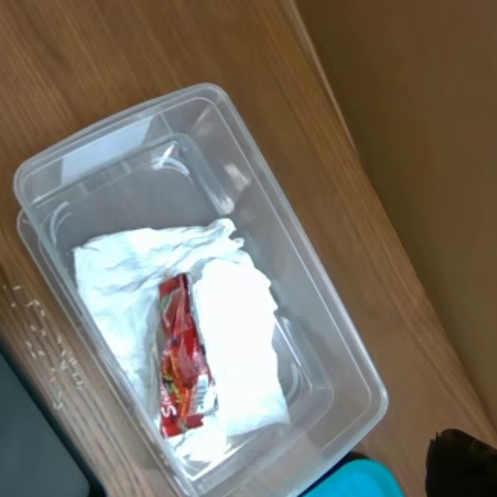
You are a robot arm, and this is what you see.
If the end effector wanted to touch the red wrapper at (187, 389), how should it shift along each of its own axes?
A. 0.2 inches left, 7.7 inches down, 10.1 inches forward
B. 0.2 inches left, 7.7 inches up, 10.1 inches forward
A
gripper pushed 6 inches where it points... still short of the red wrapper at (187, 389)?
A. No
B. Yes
B
